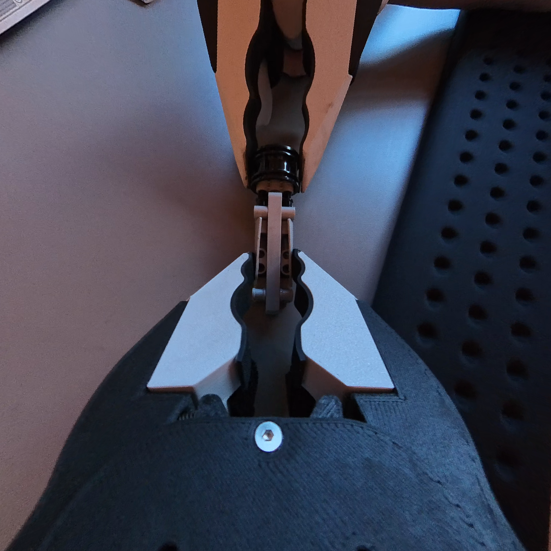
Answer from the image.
Guess how far point [212, 308] is from the lens. (in cm) Number only.
Answer:
9.1
Depth reading at point [504, 324]? (in cm) Number only.
Answer:
12.8
Point [311, 116] farther than point [189, 370] by? (in cm) Number only.
Answer:
6.4
From where this photo was taken, how far away is point [349, 256]? (in cm) Number only.
Answer:
16.0
Estimate depth: point [434, 167]. (in cm) Number only.
Answer:
16.1
what's the real distance point [434, 167] to point [189, 370]
(in cm) Number only.
Answer:
19.5
Point [311, 275] to point [349, 256], how far? (in cm) Number only.
Answer:
6.2
So how far away from us is point [311, 275] in this picture? (in cm) Number only.
Answer:
11.0
